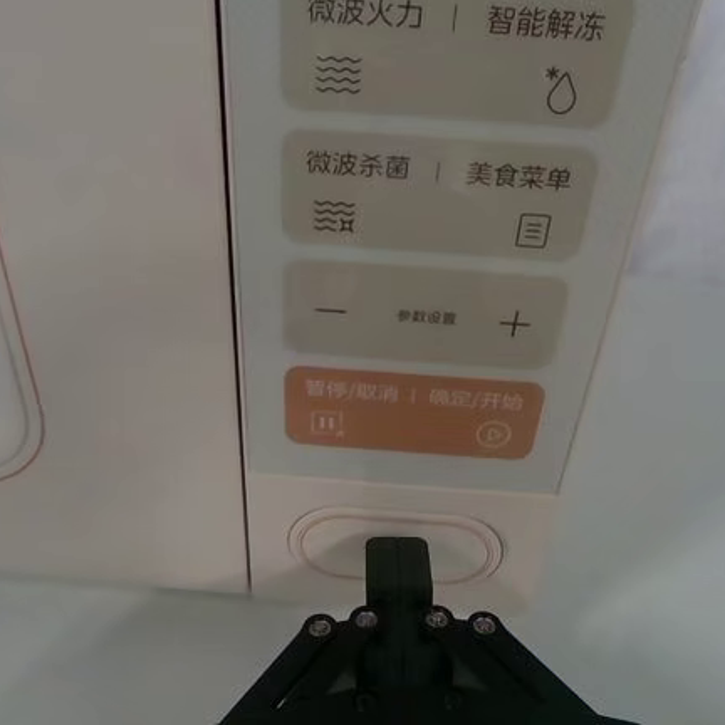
How far does the camera sit from the orange key?
=> 15.3 centimetres
What's the end-to-end length of the orange key?
=> 5.9 centimetres
If I'm looking through this camera, how far away is the wide cream button?
=> 17.8 centimetres
